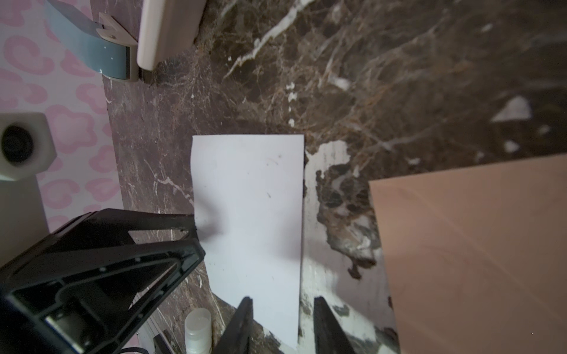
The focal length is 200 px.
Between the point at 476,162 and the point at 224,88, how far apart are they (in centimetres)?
13.9

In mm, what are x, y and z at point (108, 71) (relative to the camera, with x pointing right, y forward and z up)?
(-189, 216, 109)

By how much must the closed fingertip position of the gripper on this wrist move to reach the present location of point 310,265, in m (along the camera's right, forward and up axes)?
(0.017, 0.017, 0.004)

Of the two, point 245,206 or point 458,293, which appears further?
point 245,206

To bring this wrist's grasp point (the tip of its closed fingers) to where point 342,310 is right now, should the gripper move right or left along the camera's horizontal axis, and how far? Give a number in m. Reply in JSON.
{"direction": "right", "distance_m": 0.032}

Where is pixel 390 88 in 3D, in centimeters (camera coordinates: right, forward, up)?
(4.1, 7.4, 3.1)

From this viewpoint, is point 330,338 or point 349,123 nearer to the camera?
point 330,338

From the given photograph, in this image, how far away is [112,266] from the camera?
108 mm

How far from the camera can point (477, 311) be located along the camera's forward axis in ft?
0.218

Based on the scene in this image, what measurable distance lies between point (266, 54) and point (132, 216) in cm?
14.0

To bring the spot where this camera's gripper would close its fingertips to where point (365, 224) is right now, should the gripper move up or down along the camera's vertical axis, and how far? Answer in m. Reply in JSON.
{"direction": "up", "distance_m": 0.031}

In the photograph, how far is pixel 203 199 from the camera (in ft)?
0.558

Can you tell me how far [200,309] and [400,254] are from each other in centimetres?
21.4

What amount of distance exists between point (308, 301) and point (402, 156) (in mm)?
92

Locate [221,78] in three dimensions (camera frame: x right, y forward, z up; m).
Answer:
(-0.042, 0.140, 0.066)

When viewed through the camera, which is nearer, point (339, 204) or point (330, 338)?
point (330, 338)

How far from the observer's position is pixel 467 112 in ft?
0.202

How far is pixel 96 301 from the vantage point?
112 millimetres

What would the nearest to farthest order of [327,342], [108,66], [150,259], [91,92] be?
[327,342]
[150,259]
[108,66]
[91,92]

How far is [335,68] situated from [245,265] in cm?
13.3

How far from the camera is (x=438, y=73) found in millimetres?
65

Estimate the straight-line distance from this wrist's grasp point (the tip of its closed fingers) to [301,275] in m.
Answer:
0.026

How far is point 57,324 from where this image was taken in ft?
0.325

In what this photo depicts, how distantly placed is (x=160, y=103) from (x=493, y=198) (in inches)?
10.48

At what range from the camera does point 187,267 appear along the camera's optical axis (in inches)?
4.95

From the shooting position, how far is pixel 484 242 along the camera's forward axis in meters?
0.063

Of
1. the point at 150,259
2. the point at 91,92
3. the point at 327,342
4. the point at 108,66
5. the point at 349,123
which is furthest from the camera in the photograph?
the point at 91,92
